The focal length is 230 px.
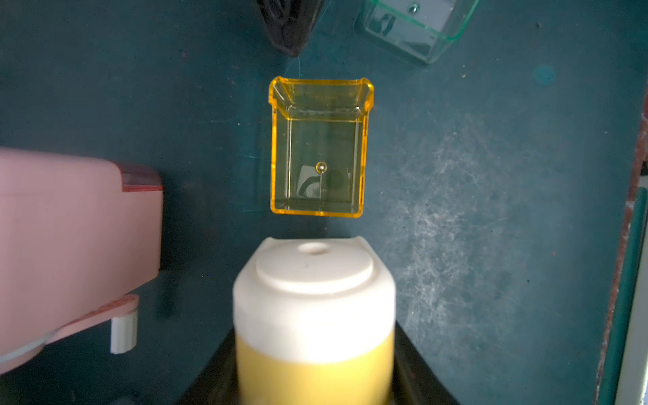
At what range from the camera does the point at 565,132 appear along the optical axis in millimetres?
126

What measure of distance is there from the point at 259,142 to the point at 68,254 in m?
0.092

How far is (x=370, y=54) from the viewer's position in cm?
13.0

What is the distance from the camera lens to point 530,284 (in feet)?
0.420

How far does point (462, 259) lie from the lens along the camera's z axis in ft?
0.425

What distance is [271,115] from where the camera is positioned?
134mm

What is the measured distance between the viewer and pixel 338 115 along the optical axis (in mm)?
126

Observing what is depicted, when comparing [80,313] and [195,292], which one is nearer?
[80,313]

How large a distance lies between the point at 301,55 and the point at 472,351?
188 millimetres

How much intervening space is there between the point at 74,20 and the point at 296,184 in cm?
16.8

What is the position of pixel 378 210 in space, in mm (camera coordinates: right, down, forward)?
(33, 7, 131)

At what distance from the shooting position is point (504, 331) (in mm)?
129

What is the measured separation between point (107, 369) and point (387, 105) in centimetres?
23.0

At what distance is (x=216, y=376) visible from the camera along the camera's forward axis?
0.235ft

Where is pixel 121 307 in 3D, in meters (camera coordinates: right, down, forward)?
(-0.105, 0.055, 0.119)

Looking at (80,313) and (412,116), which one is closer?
(80,313)

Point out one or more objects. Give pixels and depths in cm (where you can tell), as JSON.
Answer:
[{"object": "yellow pencil sharpener", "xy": [314, 297]}, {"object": "yellow tray", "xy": [317, 147], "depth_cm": 13.1}]

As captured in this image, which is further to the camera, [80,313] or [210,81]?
[210,81]
